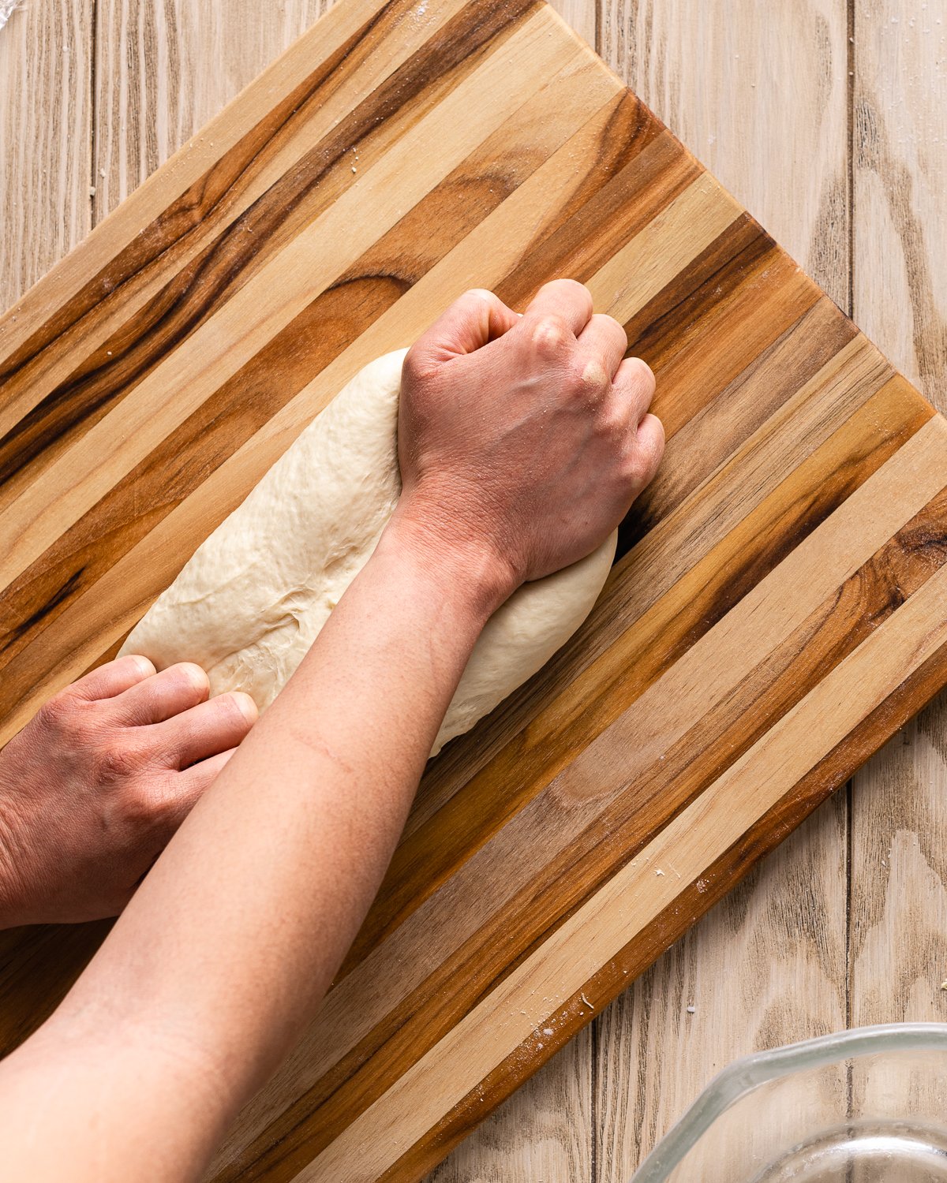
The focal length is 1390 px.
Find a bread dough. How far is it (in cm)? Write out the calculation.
Position in the image: (323, 556)
Opposite edges: (192, 560), (604, 581)
Apparent size = √((604 − 192)² + (581 − 560)²) = 413 px
Actual size ≈ 16.0 cm
Distance from the camera = focal length × actual size ÷ apparent size = 1390 × 16.0 ÷ 413 = 53.8 cm
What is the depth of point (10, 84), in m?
0.59
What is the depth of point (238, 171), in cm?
56.4
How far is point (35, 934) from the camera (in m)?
0.57
